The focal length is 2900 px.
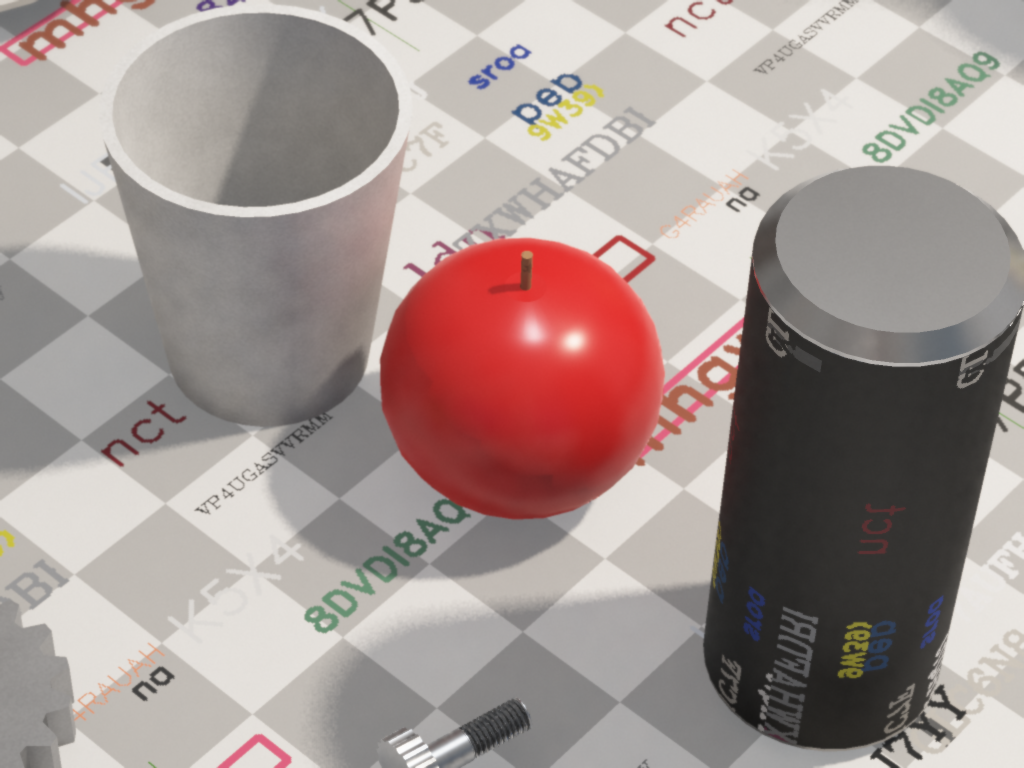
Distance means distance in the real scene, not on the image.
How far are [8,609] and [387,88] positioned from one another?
146 millimetres

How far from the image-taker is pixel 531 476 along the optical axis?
646mm

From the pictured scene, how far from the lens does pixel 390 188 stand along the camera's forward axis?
65.3 centimetres

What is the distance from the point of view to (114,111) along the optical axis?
2.146ft

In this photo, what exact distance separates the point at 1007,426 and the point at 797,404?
6.29 inches

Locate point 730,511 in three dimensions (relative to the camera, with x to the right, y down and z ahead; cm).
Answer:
(4.5, 2.6, 60.3)

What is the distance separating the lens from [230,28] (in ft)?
2.22

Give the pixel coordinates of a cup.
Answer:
(260, 139)

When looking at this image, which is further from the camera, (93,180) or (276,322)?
(93,180)

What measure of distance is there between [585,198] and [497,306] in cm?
11.6

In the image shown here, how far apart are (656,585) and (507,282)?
8.0 cm

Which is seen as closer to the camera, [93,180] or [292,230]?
[292,230]

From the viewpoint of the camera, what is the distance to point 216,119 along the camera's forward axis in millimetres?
692

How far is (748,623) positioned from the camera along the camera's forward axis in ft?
2.02

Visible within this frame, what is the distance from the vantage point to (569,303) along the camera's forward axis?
0.65m

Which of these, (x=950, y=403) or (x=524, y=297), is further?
(x=524, y=297)

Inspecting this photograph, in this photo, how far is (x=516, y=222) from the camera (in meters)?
0.75

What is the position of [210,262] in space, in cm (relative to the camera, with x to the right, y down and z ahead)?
(-6.7, -2.7, 64.6)
